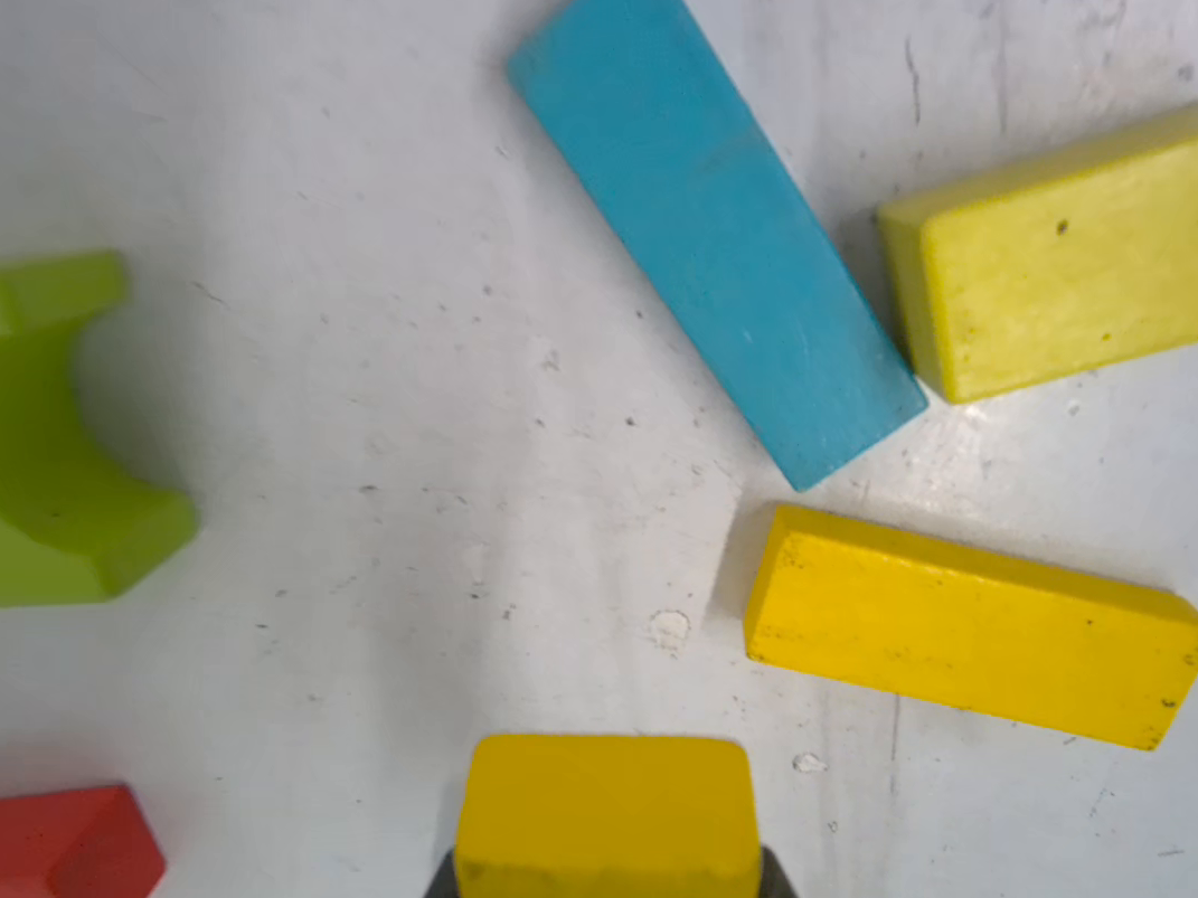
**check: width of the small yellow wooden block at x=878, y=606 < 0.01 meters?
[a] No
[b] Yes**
a

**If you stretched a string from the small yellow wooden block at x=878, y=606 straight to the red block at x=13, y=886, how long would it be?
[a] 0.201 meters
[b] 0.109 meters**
a

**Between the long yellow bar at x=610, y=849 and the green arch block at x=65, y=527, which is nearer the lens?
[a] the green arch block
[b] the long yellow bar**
b

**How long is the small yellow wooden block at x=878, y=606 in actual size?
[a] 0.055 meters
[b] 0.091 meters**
b

